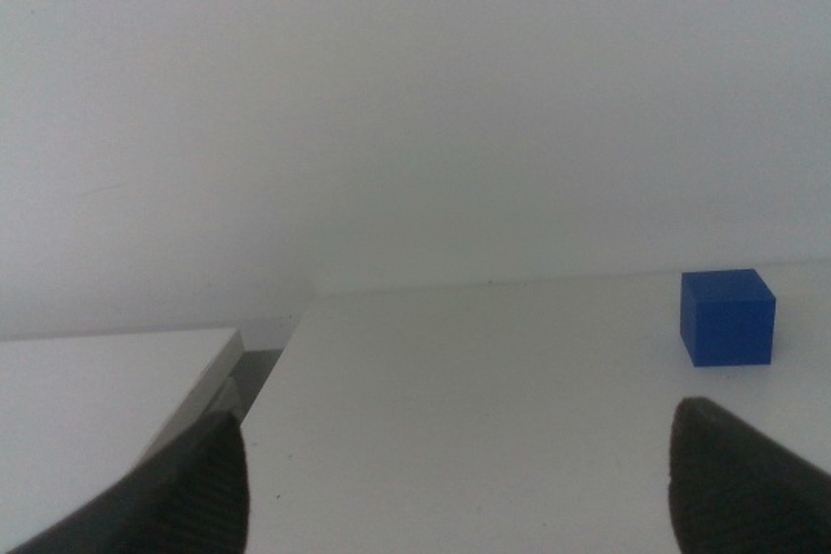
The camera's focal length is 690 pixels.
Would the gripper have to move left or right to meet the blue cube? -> Right.
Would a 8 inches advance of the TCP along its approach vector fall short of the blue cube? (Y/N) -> Y.
